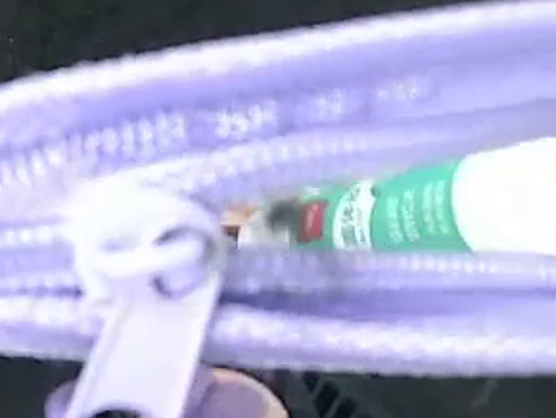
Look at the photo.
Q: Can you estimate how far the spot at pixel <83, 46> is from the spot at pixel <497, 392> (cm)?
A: 18.1 cm
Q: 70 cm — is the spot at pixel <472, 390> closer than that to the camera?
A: yes
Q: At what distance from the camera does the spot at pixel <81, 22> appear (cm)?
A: 28.3 cm
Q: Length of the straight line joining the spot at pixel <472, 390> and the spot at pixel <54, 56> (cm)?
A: 17.8 cm
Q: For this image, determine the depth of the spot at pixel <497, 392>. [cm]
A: 29.8 cm
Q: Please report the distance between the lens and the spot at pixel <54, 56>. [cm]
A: 28.1 cm
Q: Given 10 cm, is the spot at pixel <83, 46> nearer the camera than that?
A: no
